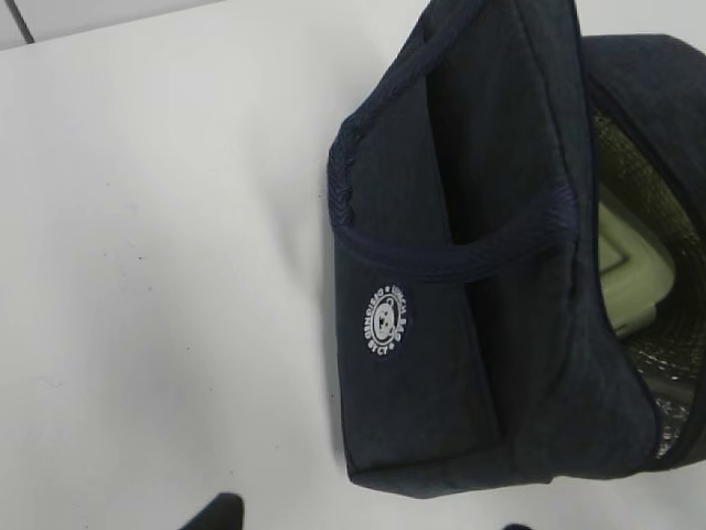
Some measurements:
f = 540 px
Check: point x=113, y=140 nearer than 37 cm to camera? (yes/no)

yes

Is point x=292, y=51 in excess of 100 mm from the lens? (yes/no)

yes

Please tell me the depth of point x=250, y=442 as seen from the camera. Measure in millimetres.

202 mm

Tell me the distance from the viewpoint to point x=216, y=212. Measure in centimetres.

22.9 cm

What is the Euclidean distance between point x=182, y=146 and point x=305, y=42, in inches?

3.1 in

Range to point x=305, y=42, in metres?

0.262 m

